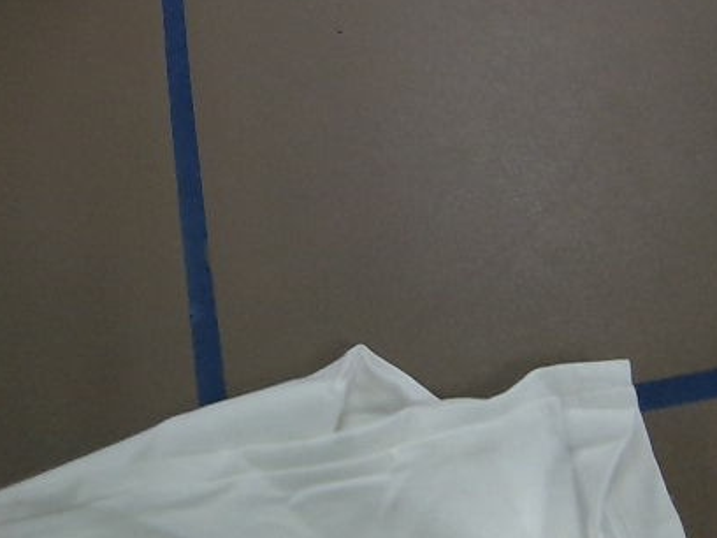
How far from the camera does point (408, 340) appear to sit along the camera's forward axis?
298 millimetres

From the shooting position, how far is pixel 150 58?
36.1cm

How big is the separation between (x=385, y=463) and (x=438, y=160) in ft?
0.406

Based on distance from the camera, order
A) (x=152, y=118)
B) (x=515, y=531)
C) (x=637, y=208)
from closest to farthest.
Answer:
(x=515, y=531), (x=637, y=208), (x=152, y=118)

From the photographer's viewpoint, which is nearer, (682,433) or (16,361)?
(682,433)

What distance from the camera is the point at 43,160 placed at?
340mm

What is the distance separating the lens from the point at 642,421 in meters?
0.278

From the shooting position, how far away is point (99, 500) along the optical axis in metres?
0.275

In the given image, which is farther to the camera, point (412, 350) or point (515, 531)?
point (412, 350)

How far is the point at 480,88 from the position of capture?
34.5 cm

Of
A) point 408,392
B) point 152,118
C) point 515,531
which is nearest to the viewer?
point 515,531

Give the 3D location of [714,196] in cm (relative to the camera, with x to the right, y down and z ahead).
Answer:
(14.0, -2.9, 31.6)

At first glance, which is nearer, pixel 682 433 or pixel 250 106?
pixel 682 433

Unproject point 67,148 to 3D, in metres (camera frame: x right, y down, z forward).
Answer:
(-0.122, -0.051, 0.342)

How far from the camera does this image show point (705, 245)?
307mm

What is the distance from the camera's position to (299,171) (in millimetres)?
331

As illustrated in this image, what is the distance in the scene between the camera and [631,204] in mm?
316

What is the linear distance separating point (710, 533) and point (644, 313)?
0.249ft

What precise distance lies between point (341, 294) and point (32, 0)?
214 mm

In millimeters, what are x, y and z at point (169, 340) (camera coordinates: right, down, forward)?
(-69, 26, 302)

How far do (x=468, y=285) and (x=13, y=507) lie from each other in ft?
0.570

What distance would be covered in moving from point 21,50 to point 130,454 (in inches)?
7.83

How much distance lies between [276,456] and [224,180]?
116mm
